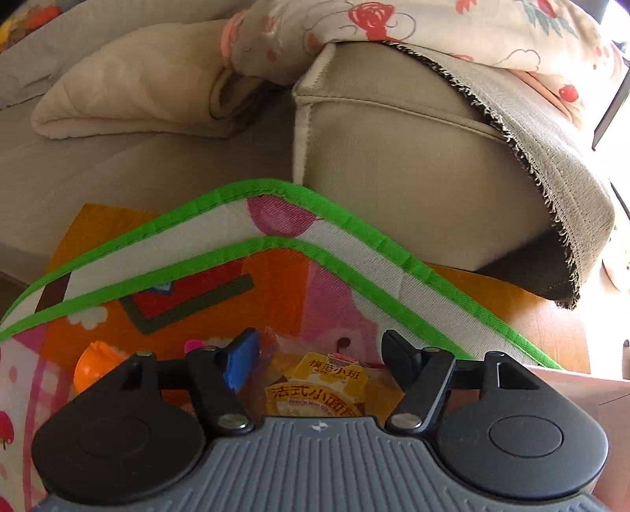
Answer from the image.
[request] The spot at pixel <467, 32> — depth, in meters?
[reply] 0.133
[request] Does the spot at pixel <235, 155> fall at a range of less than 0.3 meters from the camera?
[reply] Nope
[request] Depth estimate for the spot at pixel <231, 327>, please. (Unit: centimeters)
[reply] 17.4
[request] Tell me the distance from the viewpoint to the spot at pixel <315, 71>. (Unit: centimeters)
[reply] 13.6
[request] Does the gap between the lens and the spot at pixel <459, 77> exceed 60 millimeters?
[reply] Yep
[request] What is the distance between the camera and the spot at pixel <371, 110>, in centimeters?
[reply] 13.5
